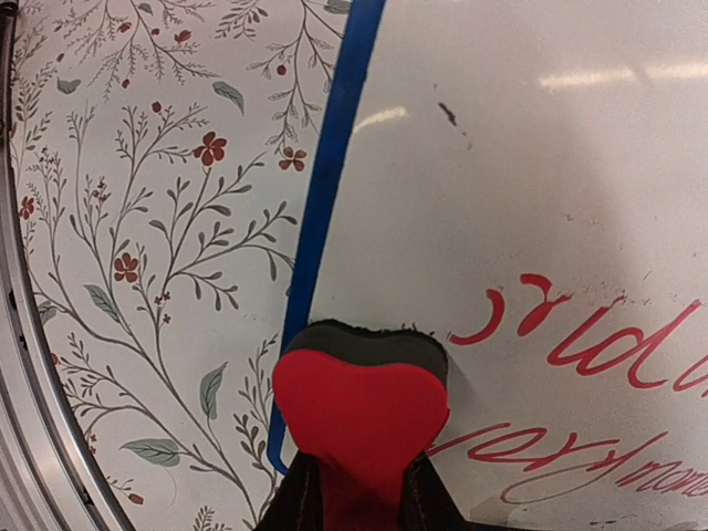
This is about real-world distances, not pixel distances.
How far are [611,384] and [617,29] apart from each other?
0.09 m

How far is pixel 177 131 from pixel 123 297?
3.75 inches

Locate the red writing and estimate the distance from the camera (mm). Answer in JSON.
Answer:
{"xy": [572, 355], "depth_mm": 80}

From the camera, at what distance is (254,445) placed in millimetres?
158

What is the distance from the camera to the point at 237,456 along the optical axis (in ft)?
0.51

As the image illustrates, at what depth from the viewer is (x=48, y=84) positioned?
0.615 ft

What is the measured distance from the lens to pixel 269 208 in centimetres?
18.2

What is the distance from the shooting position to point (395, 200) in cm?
7.1

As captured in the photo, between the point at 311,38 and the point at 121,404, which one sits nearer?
the point at 121,404

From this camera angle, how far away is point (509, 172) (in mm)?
63

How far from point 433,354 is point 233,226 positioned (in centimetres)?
13.0

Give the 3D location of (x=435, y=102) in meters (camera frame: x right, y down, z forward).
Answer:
(0.014, -0.028, 0.060)

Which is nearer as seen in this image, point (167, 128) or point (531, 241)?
point (531, 241)

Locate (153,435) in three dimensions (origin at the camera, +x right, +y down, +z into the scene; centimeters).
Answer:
(-9.9, 8.4, 15.4)

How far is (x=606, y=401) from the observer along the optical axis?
3.37 inches

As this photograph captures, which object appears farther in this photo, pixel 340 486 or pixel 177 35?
pixel 177 35

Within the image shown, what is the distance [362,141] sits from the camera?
67mm

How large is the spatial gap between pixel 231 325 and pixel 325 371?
0.346ft
